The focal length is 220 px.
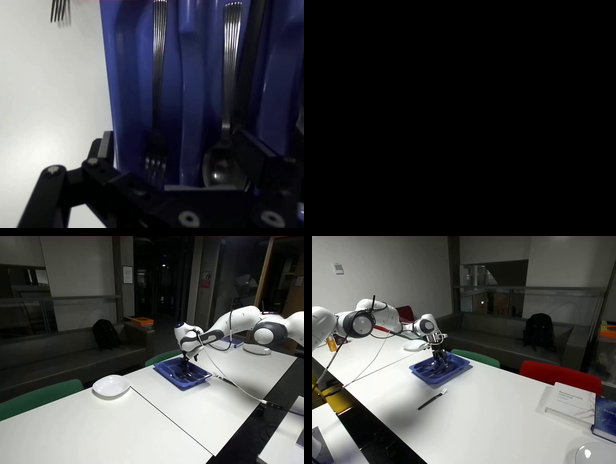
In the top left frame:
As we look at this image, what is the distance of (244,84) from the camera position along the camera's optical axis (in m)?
0.20

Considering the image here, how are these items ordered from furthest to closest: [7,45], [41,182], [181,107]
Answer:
[7,45], [181,107], [41,182]

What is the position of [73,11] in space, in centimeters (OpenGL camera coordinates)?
(-8.8, 11.6, -23.8)

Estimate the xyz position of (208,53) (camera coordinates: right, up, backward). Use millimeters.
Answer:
(51, 56, -206)

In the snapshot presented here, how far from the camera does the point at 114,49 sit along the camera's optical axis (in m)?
0.20

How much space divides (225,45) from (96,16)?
13.7 cm

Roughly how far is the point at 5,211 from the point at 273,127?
51.6cm

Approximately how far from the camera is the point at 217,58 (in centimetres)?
20.6

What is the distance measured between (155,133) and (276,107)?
0.12 meters

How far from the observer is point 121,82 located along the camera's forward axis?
210 mm

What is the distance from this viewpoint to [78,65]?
25.8 centimetres

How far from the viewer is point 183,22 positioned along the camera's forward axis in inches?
6.77

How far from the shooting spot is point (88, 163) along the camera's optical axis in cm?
11.0

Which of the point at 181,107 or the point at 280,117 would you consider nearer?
the point at 280,117

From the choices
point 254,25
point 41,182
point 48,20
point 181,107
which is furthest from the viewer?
point 48,20

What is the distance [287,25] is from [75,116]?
241 millimetres

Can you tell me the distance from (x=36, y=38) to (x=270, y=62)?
0.26m

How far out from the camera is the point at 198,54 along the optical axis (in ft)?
0.64

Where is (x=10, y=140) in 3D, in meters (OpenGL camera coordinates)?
(-0.242, -0.045, -0.349)

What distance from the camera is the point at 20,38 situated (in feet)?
0.90

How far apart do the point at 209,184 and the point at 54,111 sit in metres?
0.22
